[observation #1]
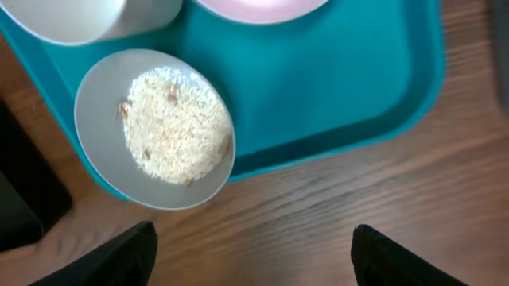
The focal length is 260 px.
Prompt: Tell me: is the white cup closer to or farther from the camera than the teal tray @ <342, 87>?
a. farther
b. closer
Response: b

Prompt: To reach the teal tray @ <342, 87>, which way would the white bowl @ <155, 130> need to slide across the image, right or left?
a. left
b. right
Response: b

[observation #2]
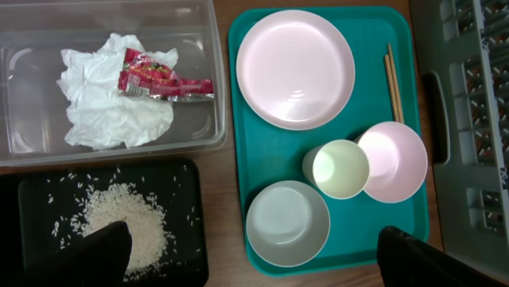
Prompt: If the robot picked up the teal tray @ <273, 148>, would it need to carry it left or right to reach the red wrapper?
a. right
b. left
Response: b

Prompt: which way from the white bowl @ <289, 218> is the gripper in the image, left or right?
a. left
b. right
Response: a

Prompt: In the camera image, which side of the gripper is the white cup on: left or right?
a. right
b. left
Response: a

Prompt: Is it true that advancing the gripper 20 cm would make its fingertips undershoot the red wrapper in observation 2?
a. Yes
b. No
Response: a

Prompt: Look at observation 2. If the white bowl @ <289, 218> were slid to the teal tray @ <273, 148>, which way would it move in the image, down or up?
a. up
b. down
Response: a

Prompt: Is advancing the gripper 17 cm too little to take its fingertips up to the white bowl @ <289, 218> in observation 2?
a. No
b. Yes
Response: b

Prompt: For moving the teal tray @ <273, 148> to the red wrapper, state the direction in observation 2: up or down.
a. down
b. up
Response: b

